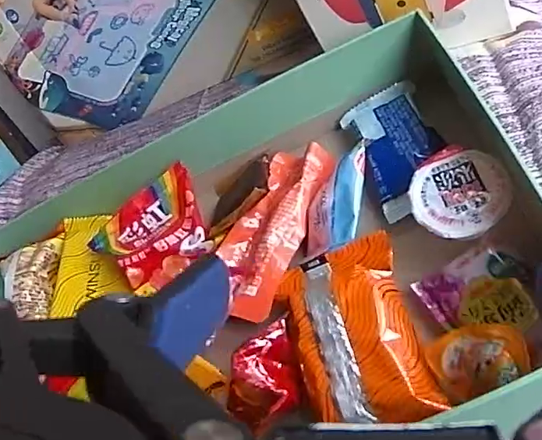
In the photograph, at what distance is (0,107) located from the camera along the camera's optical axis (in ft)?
1.846

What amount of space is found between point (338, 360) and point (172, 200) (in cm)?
16.8

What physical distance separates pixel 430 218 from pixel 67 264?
9.62 inches

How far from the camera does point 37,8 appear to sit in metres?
0.457

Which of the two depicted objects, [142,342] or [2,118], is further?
[2,118]

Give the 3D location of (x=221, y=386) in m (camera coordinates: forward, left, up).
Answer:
(0.262, 0.025, -0.077)

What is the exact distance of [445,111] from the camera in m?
0.332

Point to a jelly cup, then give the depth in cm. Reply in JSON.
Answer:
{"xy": [456, 193], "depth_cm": 26.3}

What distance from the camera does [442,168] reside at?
0.272 meters

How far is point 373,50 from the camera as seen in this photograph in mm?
340

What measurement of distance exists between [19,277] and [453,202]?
0.966ft

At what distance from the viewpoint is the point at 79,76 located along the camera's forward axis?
506 mm

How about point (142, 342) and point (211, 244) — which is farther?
point (211, 244)

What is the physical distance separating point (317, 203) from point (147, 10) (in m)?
0.248

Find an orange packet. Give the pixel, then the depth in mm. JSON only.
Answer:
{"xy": [367, 327], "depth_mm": 251}

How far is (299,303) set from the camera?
27.8 centimetres

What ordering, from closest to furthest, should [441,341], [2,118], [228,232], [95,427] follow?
[95,427] < [441,341] < [228,232] < [2,118]

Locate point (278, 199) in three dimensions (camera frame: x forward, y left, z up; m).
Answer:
(0.339, -0.005, 0.012)

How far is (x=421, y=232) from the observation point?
297 millimetres
